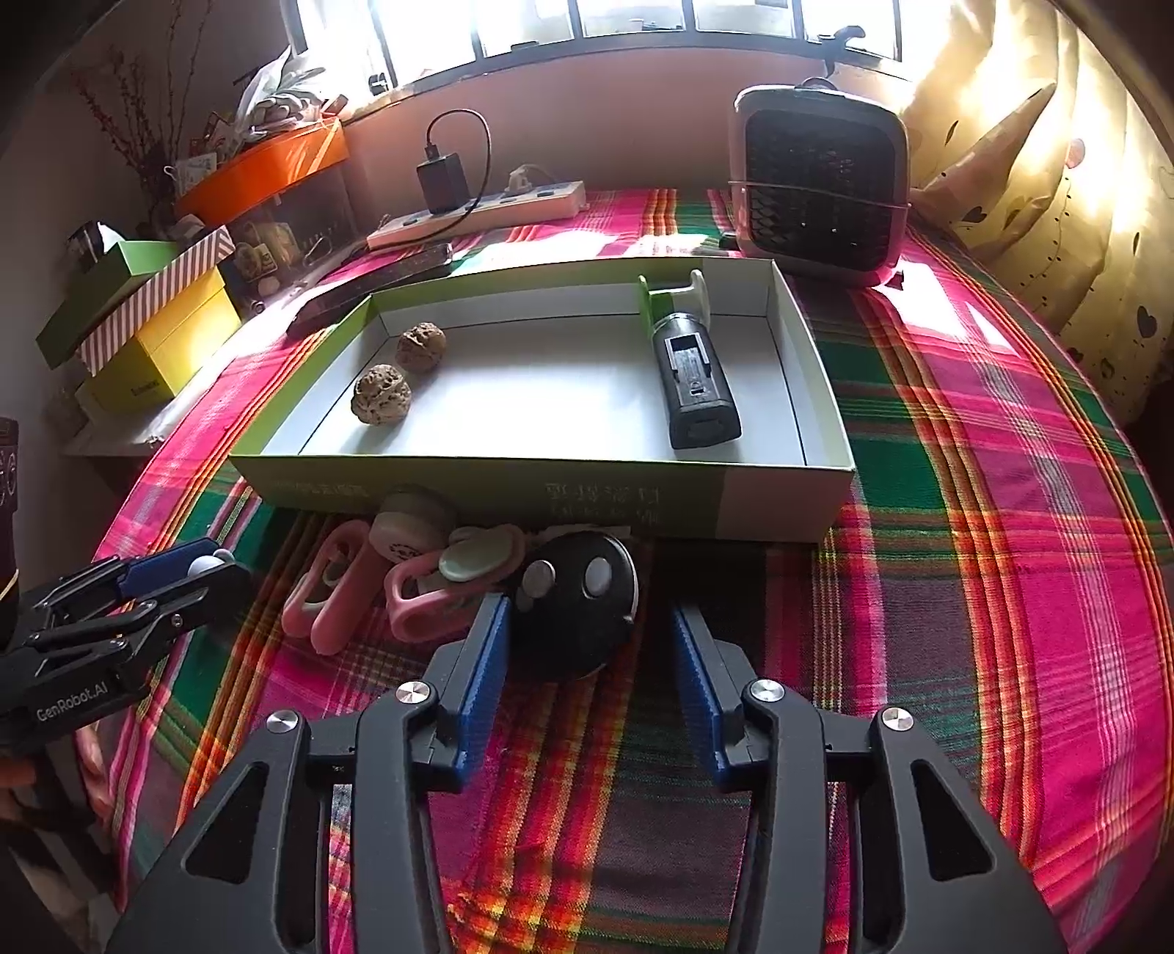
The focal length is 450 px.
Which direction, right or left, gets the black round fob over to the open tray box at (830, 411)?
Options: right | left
right
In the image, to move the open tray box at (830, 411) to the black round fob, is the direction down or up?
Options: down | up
down
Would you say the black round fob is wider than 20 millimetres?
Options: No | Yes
Yes
